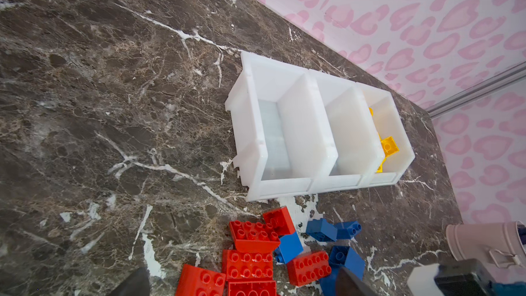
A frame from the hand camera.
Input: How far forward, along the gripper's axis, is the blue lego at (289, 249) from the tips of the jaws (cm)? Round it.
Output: 14
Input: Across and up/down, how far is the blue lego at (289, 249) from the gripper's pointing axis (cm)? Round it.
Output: right by 7 and down by 13
